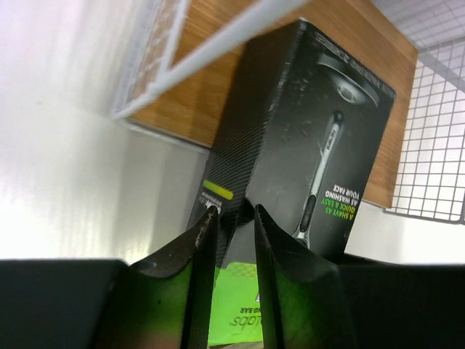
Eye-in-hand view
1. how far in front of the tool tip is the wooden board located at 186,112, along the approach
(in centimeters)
Around 6.5 cm forward.
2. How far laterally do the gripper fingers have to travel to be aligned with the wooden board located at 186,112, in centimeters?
That's 3.0 cm left.
